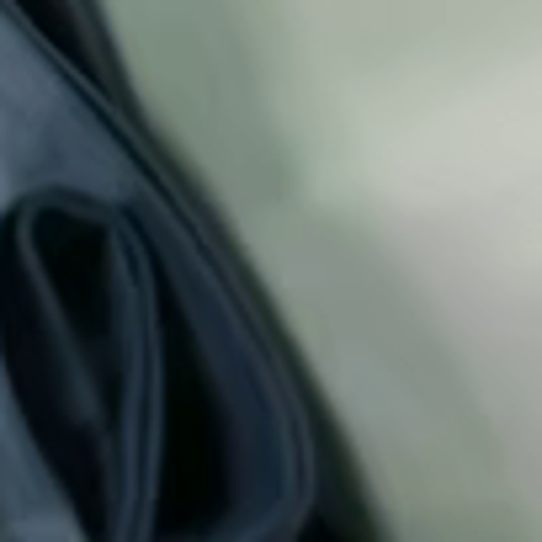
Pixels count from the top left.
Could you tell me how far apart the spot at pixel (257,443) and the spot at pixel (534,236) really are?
5.5 cm
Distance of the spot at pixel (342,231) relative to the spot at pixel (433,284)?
1.4 cm
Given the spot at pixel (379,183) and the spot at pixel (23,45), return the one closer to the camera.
the spot at pixel (379,183)
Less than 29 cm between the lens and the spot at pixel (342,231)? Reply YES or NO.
YES
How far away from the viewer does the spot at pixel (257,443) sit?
16.8 cm
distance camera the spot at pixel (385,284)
14.8 cm
